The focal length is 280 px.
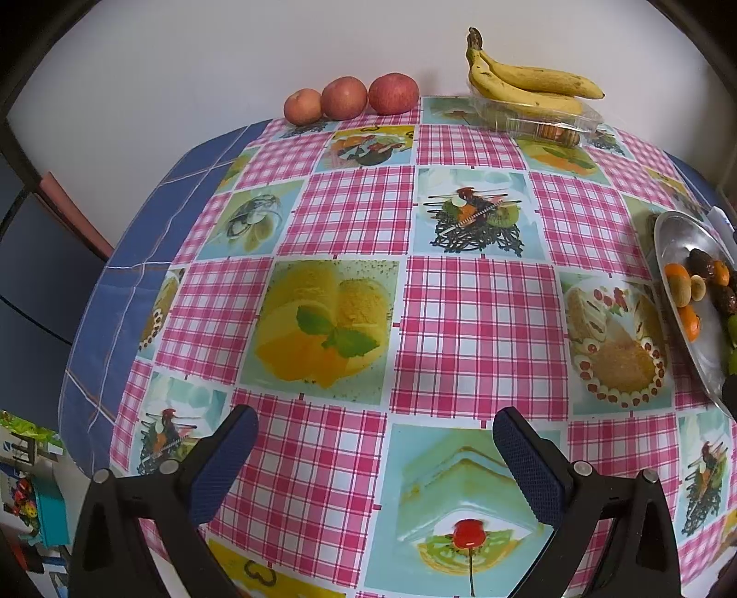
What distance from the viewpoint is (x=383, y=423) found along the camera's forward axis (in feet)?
0.566

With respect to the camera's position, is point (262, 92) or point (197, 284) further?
point (262, 92)

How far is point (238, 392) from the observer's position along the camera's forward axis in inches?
7.87

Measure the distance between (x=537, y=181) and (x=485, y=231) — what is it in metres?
0.102

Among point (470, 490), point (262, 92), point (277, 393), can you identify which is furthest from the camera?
point (262, 92)

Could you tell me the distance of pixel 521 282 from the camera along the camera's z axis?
0.197m

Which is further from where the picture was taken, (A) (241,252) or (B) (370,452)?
(A) (241,252)

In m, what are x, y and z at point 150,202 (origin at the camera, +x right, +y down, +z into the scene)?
(-0.470, -0.255, 0.418)

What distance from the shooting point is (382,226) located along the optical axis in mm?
244

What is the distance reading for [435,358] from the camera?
0.609 feet

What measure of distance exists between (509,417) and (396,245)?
0.575 feet

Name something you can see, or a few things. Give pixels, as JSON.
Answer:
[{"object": "plate", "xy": [677, 244]}, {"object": "clear plastic box", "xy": [544, 122]}]

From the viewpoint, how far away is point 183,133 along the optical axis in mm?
461

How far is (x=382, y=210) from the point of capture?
25.3 centimetres

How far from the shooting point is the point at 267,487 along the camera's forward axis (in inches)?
6.33

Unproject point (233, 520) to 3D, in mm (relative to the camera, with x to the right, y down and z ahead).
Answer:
(-101, 143, 150)

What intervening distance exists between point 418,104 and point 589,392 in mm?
469

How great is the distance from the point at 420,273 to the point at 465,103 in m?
0.365
